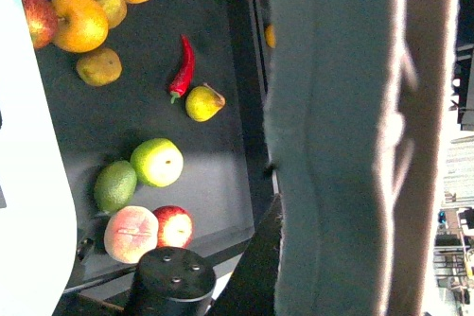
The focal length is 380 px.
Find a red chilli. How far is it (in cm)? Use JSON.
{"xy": [181, 84], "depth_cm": 72.2}
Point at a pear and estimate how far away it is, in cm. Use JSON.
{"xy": [203, 101], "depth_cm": 74.7}
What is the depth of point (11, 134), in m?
0.185
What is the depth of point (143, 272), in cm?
26.1
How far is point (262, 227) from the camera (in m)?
0.082
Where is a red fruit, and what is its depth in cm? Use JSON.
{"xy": [42, 19], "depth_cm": 44.0}
